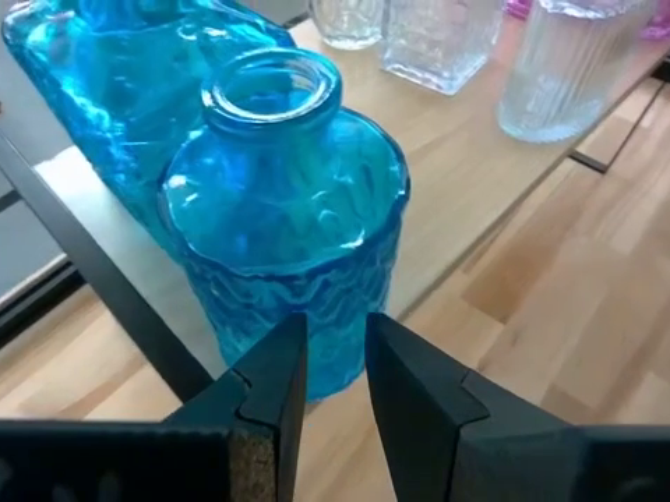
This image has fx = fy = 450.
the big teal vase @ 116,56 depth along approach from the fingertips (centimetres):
6.0
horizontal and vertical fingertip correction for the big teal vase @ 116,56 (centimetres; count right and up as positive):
[-6.9, +6.6]
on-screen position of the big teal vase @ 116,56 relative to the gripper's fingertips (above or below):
above
